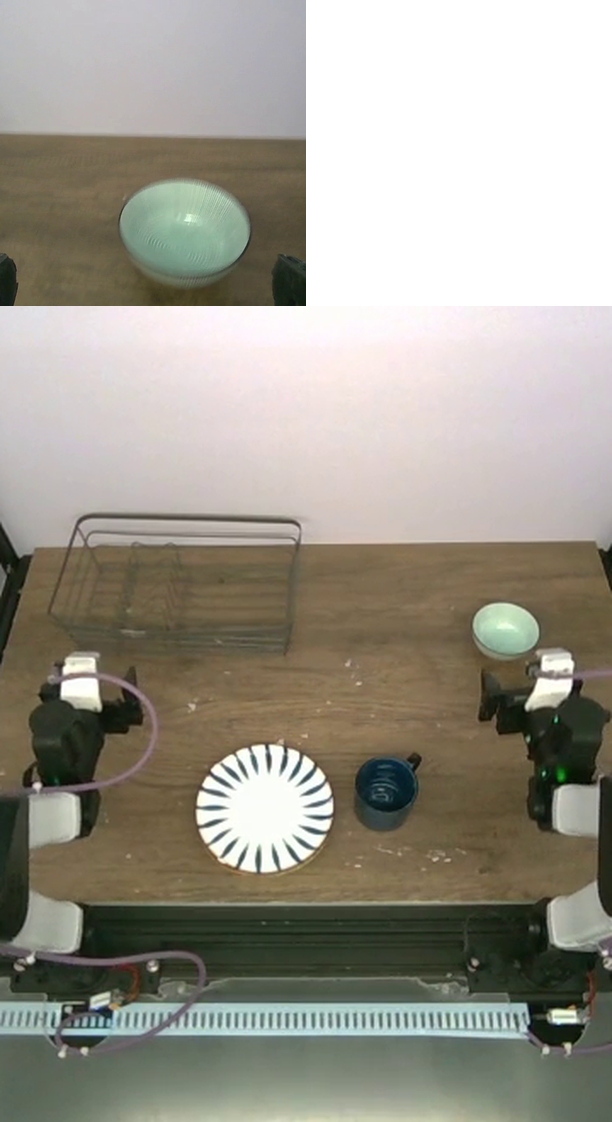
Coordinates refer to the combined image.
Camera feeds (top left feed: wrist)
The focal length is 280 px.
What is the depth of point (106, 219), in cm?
32.9
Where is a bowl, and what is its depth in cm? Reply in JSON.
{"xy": [185, 229], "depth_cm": 28.3}
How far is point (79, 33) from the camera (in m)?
0.40
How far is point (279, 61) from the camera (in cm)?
39.8
